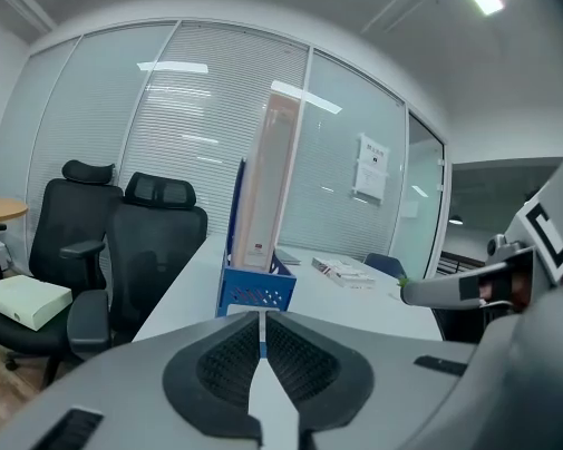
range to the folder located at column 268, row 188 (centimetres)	17.4
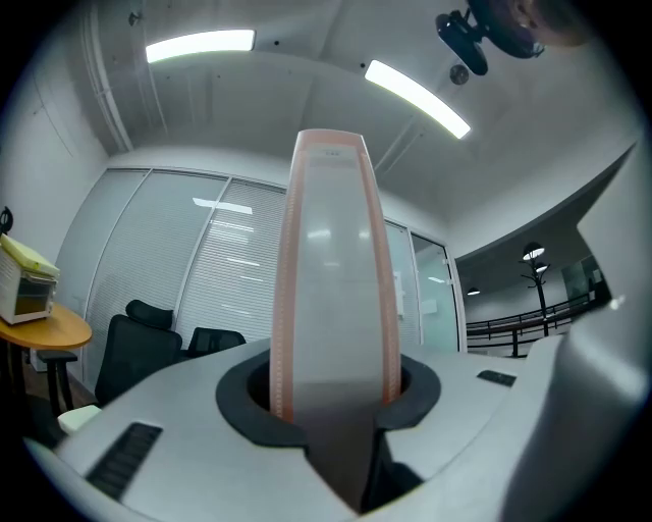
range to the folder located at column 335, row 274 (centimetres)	7.5
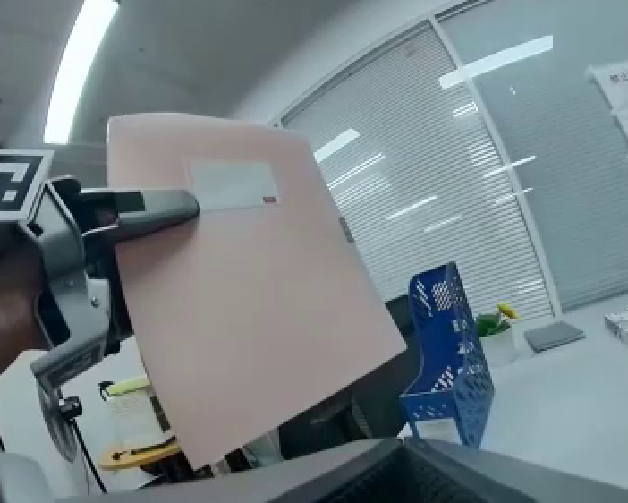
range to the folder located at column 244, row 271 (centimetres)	24.5
